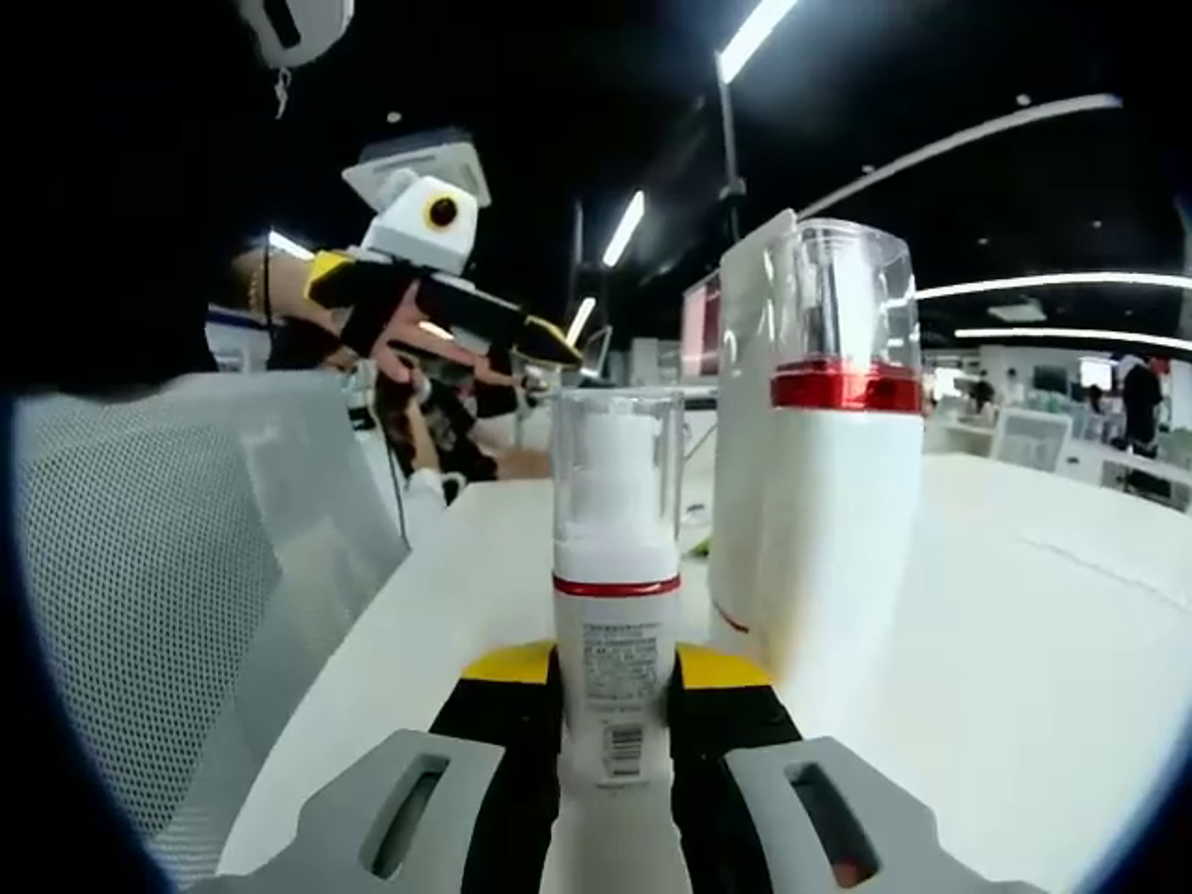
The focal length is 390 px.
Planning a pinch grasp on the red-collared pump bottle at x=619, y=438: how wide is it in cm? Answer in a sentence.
The red-collared pump bottle at x=619, y=438 is approximately 2.7 centimetres in width.
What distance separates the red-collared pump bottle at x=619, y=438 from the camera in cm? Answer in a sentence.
The z-distance from the camera to the red-collared pump bottle at x=619, y=438 is 7.9 centimetres.
